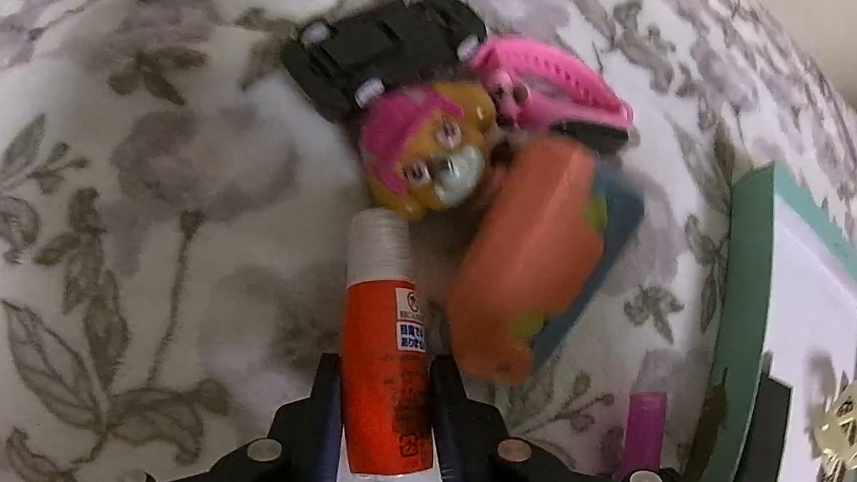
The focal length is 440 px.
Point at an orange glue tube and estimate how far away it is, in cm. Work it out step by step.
Location: (382, 340)
Edge pixels: (341, 344), (424, 339)
Apparent size = sqrt((424 - 341)^2 + (344 - 339)^2) = 83 px
Physical size ≈ 2.2 cm
Depth = focal length * physical size / apparent size = 440 * 2.2 / 83 = 11.7 cm
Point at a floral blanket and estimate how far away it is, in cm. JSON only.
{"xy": [79, 204], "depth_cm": 13.0}
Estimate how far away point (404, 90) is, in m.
0.126
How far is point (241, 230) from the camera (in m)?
0.137
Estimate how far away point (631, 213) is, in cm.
10.7
